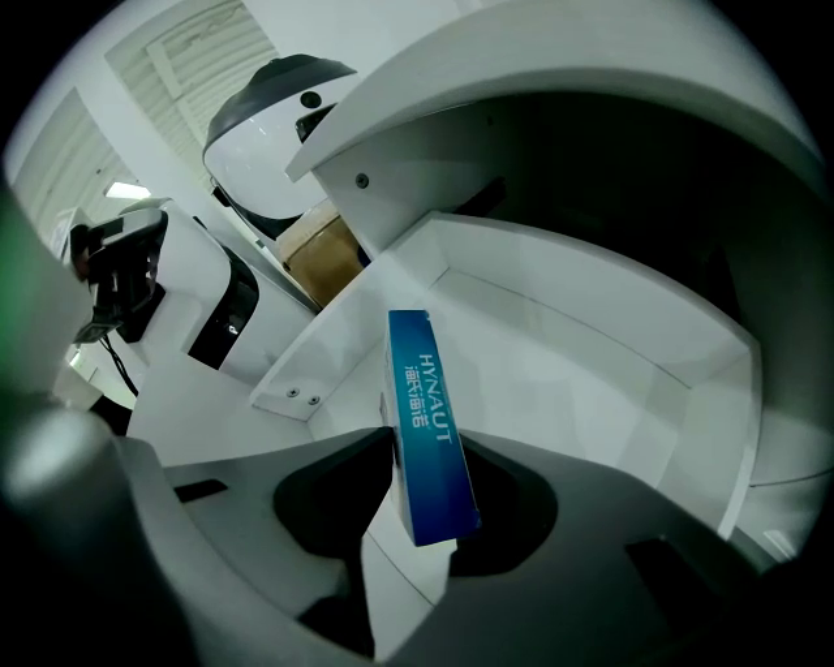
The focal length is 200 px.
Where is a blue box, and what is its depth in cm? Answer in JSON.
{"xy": [425, 417], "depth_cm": 8.3}
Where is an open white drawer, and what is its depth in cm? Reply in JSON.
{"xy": [587, 351], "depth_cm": 14.7}
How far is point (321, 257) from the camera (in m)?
0.266
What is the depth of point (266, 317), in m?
0.512
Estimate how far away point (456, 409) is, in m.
0.169
